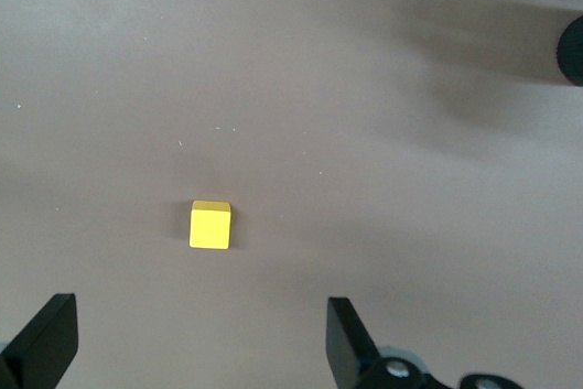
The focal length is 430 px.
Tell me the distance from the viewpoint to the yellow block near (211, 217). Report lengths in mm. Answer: 537 mm
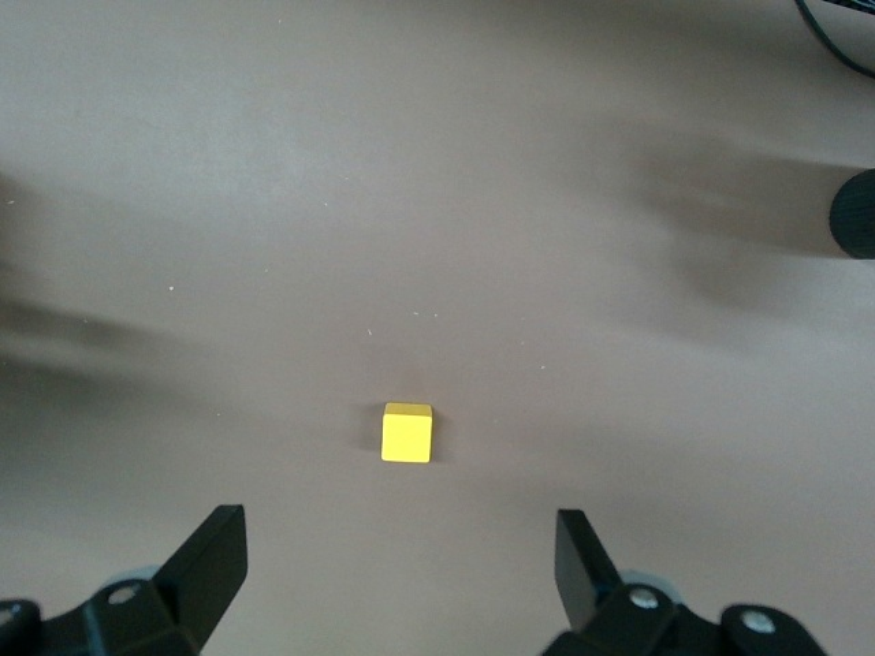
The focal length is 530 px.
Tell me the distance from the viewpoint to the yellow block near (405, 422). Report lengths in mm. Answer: 540 mm
